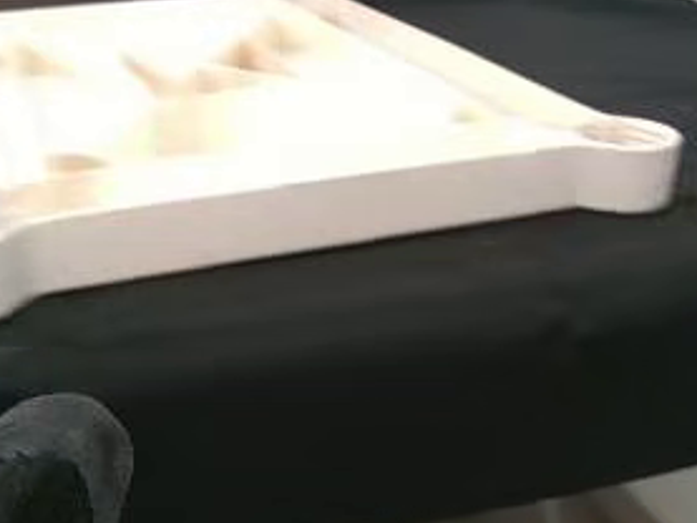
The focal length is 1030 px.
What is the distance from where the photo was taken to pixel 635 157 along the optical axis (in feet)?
1.646

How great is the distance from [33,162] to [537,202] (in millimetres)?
270

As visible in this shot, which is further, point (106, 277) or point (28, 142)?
point (28, 142)

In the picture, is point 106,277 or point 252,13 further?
point 252,13

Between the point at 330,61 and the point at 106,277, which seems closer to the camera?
the point at 106,277

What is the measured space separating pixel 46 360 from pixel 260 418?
0.084m

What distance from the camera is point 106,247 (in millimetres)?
434

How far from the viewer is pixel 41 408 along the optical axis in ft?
0.307

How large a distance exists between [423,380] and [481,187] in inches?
4.71

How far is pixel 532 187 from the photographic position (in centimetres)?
50.1

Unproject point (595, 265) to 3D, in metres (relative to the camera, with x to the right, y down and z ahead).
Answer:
(0.110, 0.002, 0.452)

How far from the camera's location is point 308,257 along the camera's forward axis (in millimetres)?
463

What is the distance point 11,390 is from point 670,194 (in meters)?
0.326

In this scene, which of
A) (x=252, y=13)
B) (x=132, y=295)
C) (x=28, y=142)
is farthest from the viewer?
(x=252, y=13)

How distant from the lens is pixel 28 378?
384mm

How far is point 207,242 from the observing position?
44.9 centimetres

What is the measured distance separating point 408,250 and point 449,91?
0.218m

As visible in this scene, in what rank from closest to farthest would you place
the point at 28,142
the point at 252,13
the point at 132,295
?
the point at 132,295, the point at 28,142, the point at 252,13

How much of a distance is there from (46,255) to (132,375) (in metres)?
0.072

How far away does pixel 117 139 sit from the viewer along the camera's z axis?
0.607 metres

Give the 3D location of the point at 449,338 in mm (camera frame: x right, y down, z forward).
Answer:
(42, 31, 414)

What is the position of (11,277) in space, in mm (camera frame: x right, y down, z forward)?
(-133, 7, 413)

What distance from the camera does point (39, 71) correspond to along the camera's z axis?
773 mm
